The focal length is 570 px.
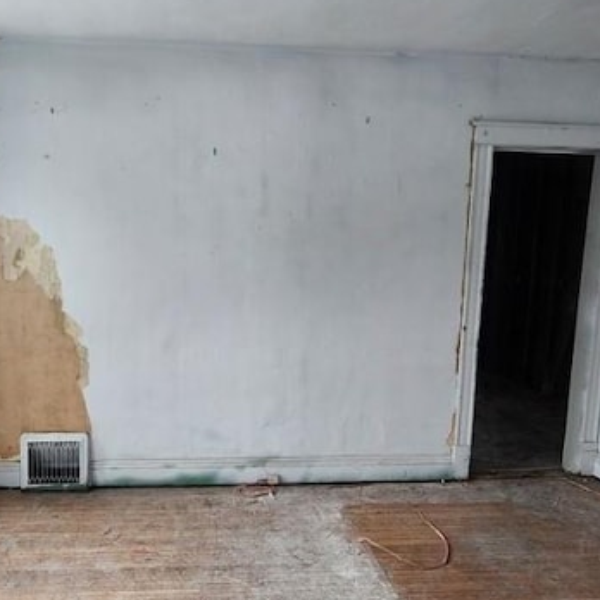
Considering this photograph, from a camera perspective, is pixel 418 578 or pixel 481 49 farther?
pixel 481 49

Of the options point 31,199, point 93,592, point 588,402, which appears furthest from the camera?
point 588,402

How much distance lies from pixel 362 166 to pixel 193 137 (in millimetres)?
1041

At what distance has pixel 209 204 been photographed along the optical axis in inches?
138

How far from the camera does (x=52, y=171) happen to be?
132 inches

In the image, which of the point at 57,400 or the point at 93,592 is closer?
the point at 93,592

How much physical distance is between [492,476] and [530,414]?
69.5 inches

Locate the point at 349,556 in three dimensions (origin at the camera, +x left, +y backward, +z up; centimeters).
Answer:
(-24, -283, -131)

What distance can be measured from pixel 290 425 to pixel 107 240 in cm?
163

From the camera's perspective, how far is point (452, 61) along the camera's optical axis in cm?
368

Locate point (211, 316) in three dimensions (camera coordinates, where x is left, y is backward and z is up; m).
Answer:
(0.56, -3.54, -0.11)

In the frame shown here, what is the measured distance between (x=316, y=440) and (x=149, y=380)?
115 cm

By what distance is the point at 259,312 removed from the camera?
3588mm

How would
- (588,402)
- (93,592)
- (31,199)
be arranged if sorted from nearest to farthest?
(93,592)
(31,199)
(588,402)

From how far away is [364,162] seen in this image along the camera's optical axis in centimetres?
364

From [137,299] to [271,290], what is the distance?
833mm

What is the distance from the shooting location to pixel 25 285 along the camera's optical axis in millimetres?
3362

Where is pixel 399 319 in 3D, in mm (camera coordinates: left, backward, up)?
(-621, -3737, -143)

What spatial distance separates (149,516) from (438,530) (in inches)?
64.4

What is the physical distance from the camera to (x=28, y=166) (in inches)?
131

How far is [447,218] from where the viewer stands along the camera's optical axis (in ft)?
12.3

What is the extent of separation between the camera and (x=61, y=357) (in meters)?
3.42

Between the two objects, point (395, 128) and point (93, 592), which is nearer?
point (93, 592)
